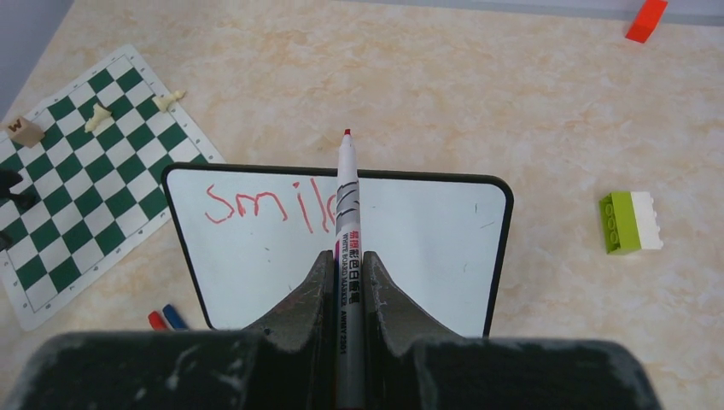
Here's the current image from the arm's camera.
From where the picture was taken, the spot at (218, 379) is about 3.2cm away.
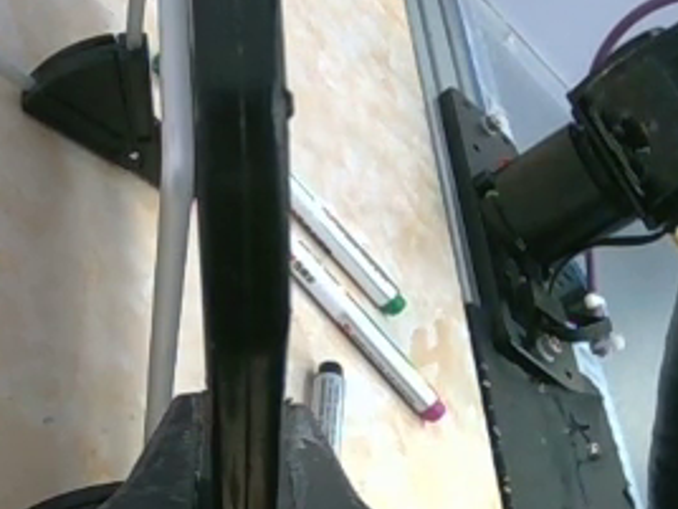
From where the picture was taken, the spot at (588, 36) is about 91.9cm away.
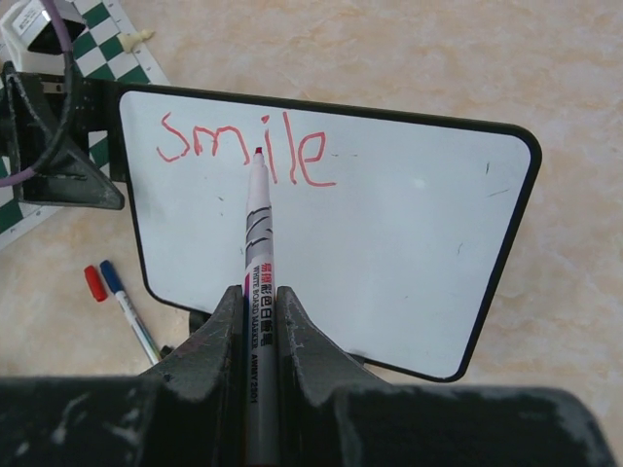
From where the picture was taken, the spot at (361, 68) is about 48.7cm away.
